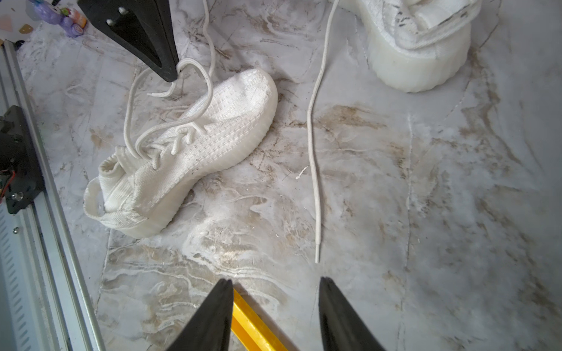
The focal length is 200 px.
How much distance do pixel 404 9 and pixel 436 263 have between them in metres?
0.193

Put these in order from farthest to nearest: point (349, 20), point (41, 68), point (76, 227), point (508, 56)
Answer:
point (41, 68) > point (76, 227) > point (349, 20) > point (508, 56)

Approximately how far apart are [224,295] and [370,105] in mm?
208

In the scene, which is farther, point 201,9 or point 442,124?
point 201,9

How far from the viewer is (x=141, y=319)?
23.4 centimetres

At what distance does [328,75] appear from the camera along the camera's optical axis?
231mm

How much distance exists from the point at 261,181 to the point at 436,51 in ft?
0.613

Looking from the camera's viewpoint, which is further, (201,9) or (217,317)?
(201,9)

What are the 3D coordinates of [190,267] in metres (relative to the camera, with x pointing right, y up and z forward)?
(-0.104, -0.099, 0.230)

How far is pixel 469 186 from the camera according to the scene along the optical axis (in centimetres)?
18.0

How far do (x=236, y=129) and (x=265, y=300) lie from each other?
165mm

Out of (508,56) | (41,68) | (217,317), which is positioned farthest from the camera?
(41,68)

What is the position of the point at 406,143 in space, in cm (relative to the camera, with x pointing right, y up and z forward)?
(12.0, 2.9, 19.8)

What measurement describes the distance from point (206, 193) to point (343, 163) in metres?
0.161

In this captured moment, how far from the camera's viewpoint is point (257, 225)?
0.220 meters

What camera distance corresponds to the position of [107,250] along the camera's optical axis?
0.264 m

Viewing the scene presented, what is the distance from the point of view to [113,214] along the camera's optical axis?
0.196 m

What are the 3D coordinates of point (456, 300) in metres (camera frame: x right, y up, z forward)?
(0.141, -0.094, 0.168)

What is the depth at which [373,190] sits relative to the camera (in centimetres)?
19.8

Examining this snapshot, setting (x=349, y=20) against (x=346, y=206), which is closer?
(x=346, y=206)

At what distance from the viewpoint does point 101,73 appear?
0.335 m

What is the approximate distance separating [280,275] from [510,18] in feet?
1.047

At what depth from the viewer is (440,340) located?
0.166 metres
